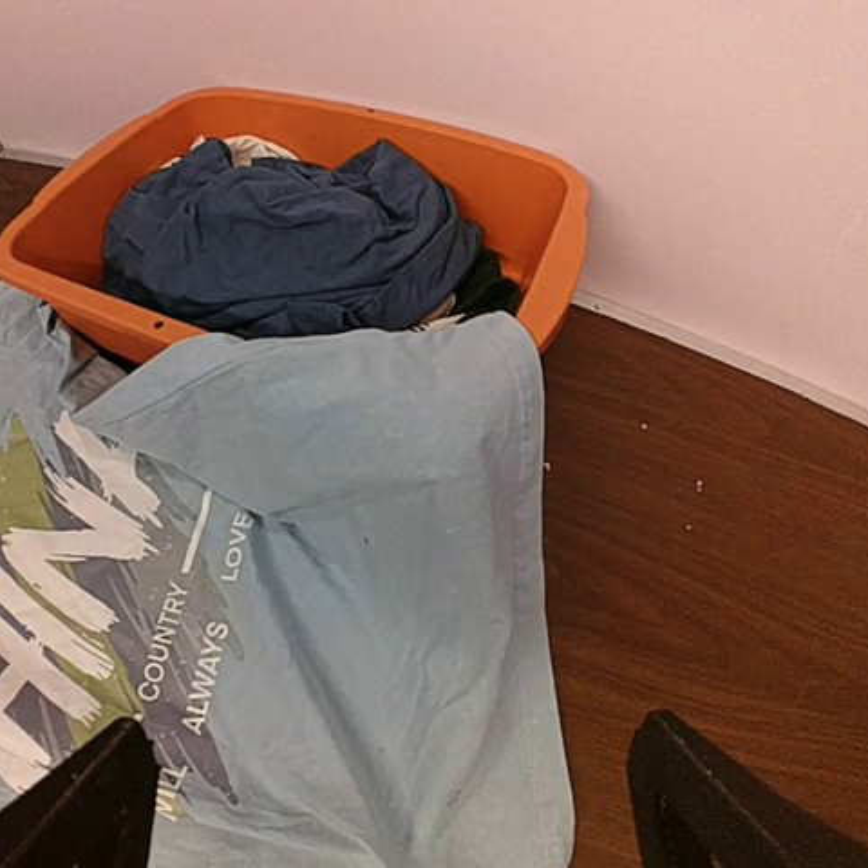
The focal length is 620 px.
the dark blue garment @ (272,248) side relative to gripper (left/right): Left
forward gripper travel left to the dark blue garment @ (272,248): 0.363 meters
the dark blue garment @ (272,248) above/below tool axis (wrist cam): Up by 0.038 meters
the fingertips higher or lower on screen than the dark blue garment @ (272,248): Lower
